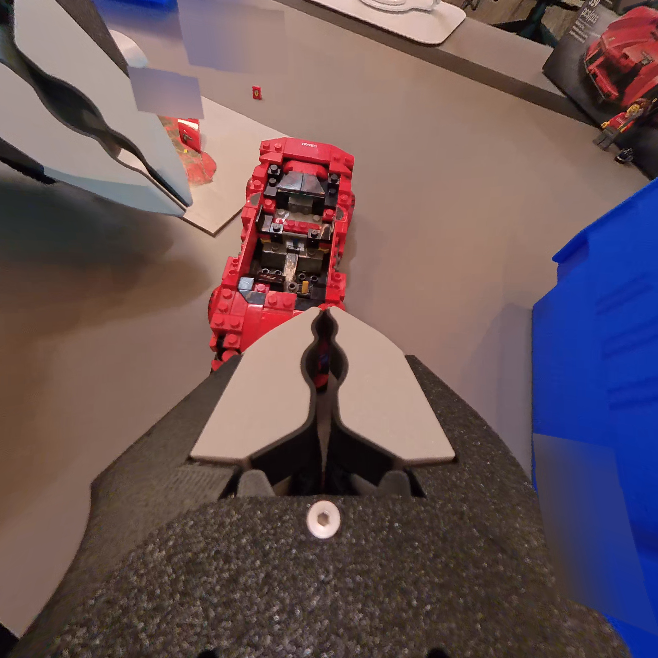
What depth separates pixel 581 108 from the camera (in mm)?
335

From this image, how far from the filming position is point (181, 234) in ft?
0.625

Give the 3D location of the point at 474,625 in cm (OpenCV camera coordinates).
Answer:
(2.1, 4.2, 3.9)

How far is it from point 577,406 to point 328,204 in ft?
0.567

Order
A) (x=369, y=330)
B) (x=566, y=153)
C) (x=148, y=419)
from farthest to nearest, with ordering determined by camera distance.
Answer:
(x=566, y=153) > (x=148, y=419) > (x=369, y=330)

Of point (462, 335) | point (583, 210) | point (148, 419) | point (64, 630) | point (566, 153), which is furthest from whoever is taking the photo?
point (566, 153)

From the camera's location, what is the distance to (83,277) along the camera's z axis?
16.8 centimetres

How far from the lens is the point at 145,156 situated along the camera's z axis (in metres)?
0.136

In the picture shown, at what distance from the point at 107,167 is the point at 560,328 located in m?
0.251

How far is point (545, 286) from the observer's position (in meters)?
0.206

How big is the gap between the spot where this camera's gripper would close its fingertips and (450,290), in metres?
0.103

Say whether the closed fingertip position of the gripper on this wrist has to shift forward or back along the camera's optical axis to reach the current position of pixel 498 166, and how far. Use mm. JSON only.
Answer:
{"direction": "forward", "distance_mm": 121}

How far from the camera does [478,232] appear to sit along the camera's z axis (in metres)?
0.223

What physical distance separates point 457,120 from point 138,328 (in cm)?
35.7

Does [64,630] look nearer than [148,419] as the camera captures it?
Yes

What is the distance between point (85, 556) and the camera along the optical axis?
0.158 ft

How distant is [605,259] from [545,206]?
14.2 cm

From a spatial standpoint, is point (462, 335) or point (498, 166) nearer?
point (462, 335)

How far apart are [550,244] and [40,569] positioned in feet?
1.176

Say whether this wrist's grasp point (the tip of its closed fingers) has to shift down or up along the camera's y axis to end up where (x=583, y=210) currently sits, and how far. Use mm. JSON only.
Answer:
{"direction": "up", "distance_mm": 99}

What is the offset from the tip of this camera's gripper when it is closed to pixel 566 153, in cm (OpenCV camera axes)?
(24.9, -17.5, 14.4)

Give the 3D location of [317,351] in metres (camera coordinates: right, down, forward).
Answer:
(-0.004, 0.008, 0.104)

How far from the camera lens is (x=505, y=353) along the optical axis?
0.178 metres

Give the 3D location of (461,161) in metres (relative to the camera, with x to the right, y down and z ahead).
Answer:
(0.126, -0.159, 0.262)

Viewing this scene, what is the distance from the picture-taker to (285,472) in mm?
72

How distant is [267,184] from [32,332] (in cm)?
15.9

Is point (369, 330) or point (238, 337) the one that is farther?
point (238, 337)
